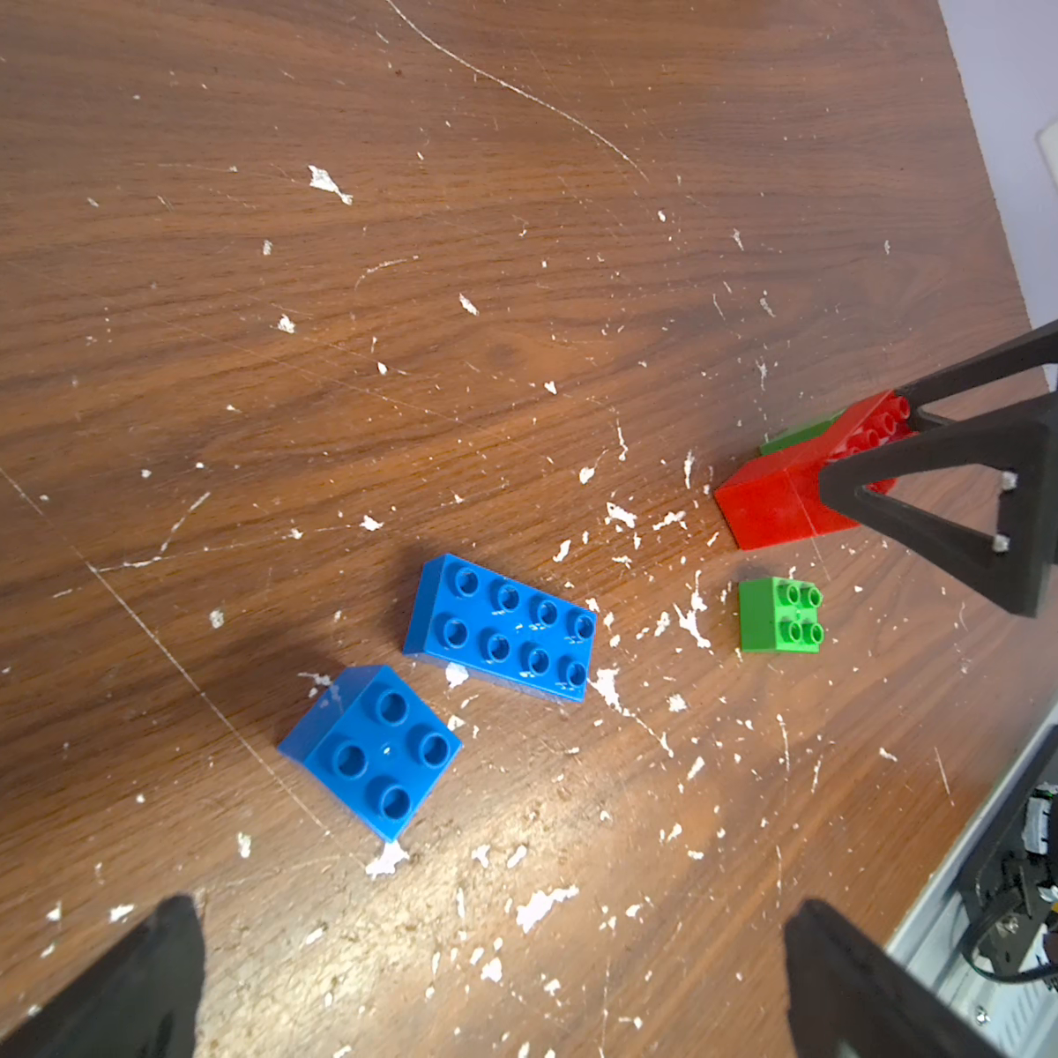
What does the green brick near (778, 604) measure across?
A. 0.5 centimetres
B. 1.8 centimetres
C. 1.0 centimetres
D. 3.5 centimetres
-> D
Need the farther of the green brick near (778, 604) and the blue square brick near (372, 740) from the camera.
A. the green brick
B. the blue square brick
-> A
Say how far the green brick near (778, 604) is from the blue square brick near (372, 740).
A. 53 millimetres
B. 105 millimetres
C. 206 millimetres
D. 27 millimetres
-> C
